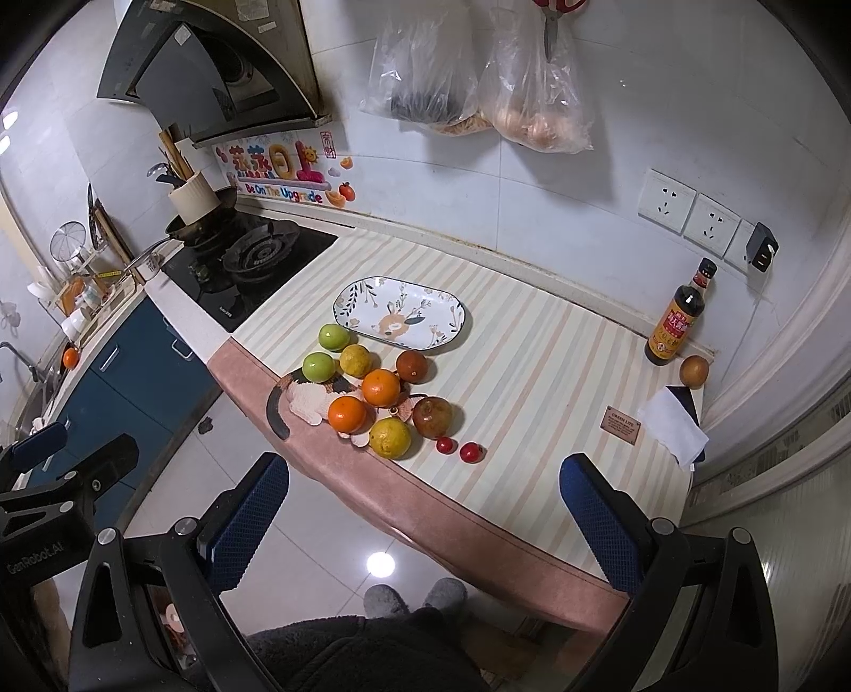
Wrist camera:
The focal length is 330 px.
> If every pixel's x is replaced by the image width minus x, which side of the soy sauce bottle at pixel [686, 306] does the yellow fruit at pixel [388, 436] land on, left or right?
right
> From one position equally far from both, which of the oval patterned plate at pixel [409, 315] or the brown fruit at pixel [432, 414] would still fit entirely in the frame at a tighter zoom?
the brown fruit
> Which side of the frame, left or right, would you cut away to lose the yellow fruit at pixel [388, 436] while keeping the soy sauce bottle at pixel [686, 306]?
left
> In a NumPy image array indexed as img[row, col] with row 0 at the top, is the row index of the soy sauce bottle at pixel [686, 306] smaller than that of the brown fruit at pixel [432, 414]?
yes
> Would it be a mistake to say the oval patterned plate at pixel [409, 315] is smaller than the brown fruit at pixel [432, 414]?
yes
